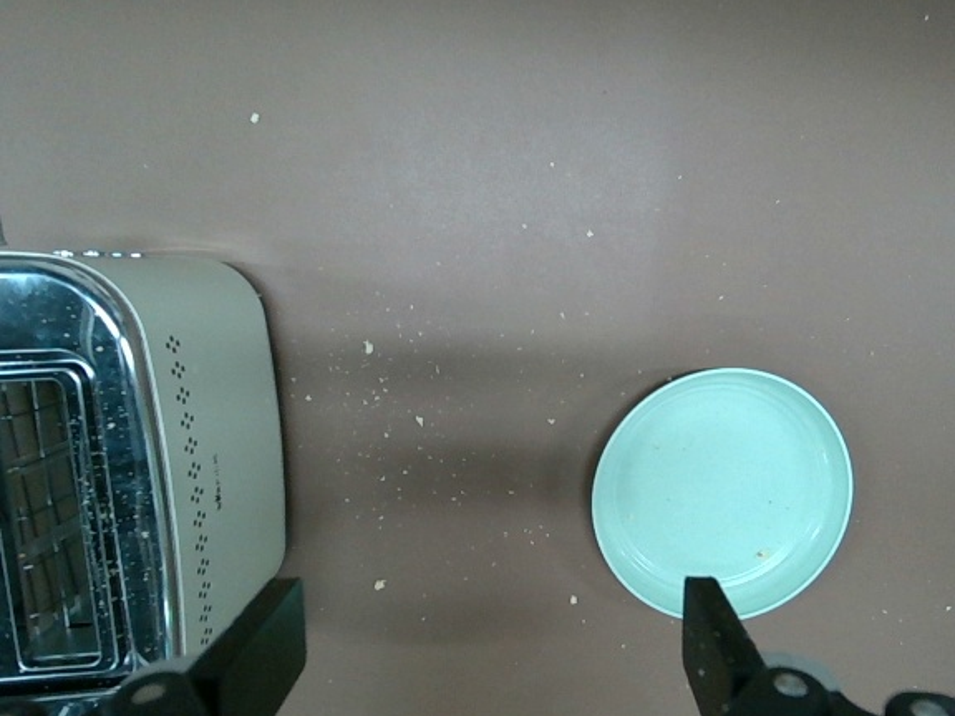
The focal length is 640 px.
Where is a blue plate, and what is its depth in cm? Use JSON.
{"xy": [723, 481], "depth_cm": 49.8}
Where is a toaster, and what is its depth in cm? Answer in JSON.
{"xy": [141, 458], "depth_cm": 29.0}
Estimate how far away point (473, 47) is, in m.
0.448
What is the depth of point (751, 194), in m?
0.474
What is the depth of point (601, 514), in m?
0.482
